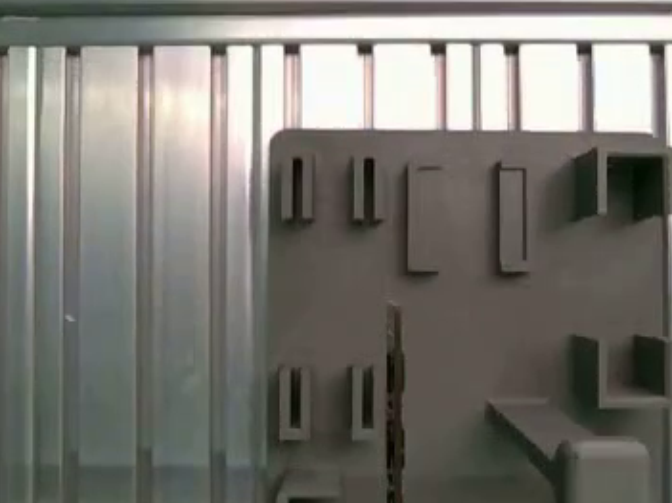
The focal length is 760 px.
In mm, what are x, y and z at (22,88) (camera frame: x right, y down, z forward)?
(-169, -88, 409)

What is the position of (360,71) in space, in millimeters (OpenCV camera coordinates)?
(14, -97, 409)

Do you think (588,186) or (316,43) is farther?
(316,43)

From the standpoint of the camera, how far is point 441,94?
0.409 metres

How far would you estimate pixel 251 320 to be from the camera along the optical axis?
40.3 cm

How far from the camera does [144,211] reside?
1.332ft

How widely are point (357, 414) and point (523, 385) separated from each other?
0.090 m

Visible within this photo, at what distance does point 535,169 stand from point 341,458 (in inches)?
7.18

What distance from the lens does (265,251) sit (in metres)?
0.404

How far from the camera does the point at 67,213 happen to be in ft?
1.334

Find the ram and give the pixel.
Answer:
(395,398)

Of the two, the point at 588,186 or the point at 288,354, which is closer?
the point at 588,186

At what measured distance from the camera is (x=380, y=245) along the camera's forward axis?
1.306 feet

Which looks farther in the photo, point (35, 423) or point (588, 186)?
point (35, 423)

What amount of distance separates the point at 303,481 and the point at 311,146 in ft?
0.559

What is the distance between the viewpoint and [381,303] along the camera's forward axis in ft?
1.303

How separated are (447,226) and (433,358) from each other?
69 mm

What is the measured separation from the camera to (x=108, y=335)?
404 millimetres
